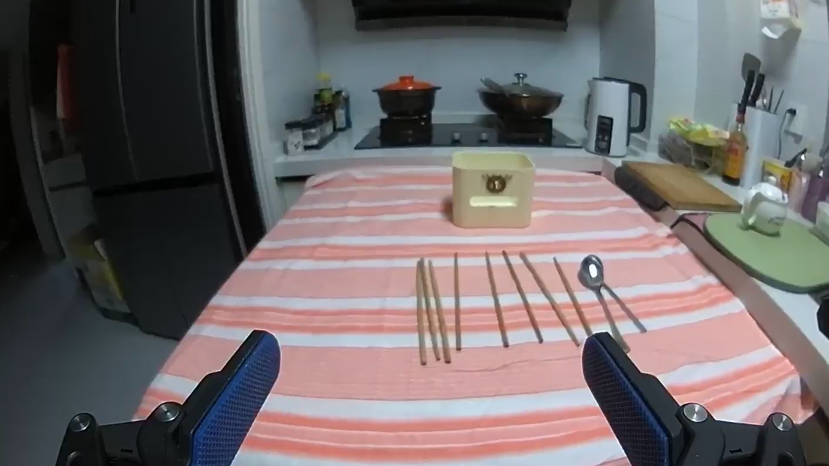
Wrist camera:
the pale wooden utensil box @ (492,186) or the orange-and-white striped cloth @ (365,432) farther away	The pale wooden utensil box.
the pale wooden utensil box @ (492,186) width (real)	6 inches.
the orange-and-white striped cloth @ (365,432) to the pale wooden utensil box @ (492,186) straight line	19 inches.
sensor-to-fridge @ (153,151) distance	37 inches.
